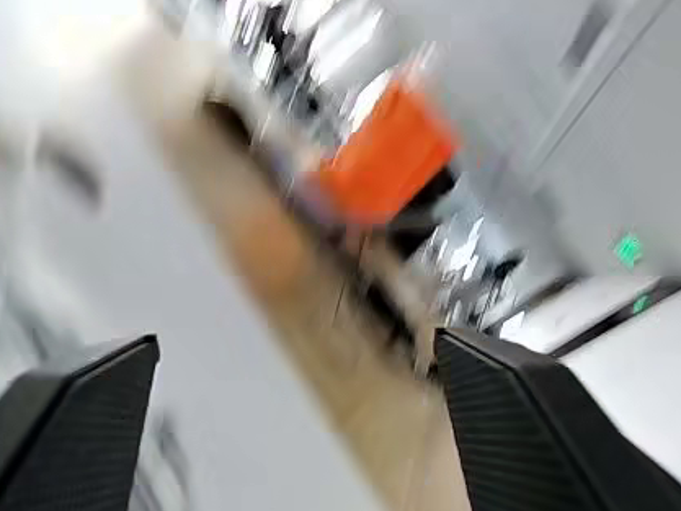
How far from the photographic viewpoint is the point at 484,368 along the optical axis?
0.265 ft

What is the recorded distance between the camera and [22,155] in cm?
22.7

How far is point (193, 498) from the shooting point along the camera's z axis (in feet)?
0.645

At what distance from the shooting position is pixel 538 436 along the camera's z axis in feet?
0.214

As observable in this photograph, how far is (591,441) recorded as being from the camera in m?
0.062

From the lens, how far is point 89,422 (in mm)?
71

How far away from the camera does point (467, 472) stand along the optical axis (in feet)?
0.290

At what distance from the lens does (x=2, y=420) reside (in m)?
0.060
